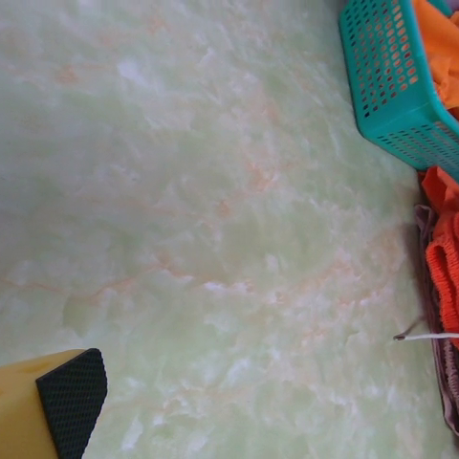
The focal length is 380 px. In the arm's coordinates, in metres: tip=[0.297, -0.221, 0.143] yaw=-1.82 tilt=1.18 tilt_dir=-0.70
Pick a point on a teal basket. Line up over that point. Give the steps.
Teal basket: at (402, 117)
Where the gripper would land: (87, 375)
Error right in the image ~ 0.238 m
Error up in the image ~ 0.279 m
Image right, in the arm's axes = (cos(yaw), sin(yaw)) = (cos(-1.82), sin(-1.82)) = (-0.247, -0.969)
Image up, in the arm's axes = (-sin(yaw), cos(yaw)) = (0.969, -0.247)
Move = error right * image right + error up * image up = 0.238 * (-0.247, -0.969) + 0.279 * (0.969, -0.247) = (0.212, -0.300) m
Goal = tip + move = (0.297, -0.221) + (0.212, -0.300) = (0.509, -0.521) m
Distance to move = sqrt(0.212**2 + (-0.300)**2) = 0.367 m
Lined up to begin with (within 0.02 m)? 0.367 >= 0.02, so no
